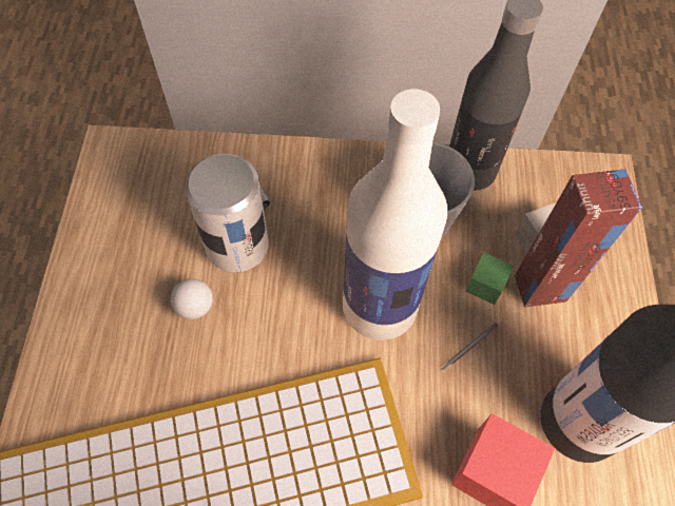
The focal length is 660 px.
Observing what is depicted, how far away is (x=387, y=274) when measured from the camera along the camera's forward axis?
522mm

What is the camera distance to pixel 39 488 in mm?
566

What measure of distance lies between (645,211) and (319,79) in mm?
1115

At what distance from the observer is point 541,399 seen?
24.66 inches

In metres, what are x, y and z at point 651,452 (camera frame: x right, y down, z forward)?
(0.286, 0.182, 0.605)

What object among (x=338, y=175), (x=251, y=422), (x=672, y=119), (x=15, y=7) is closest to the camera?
(x=251, y=422)

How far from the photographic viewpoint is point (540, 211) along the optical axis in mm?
673

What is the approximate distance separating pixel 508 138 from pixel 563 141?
1.30 meters

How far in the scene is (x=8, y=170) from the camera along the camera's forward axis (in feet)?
5.88

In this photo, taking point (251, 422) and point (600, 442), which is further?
point (251, 422)

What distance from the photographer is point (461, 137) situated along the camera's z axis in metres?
0.68

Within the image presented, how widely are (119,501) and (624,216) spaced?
0.48 metres

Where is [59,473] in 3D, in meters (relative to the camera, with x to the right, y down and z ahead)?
(-0.240, 0.191, 0.572)

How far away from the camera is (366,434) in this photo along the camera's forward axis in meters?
0.59

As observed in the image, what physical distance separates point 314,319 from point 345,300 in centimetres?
4.6

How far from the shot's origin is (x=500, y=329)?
0.66 m

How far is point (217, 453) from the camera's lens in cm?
58.2

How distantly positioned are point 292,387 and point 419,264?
0.18 meters

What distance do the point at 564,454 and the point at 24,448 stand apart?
48.2 centimetres

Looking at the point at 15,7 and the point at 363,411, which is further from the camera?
the point at 15,7

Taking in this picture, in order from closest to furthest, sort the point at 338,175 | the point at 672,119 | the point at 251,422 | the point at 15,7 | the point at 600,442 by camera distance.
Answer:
the point at 600,442, the point at 251,422, the point at 338,175, the point at 672,119, the point at 15,7

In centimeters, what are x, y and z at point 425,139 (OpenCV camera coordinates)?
(5.4, -7.0, 41.0)

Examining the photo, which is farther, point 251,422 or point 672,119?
point 672,119
